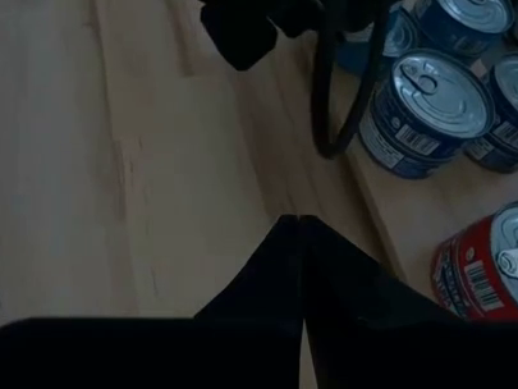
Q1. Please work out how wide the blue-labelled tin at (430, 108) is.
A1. 3.0 inches

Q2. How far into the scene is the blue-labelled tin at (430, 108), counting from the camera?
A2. 12.0 inches

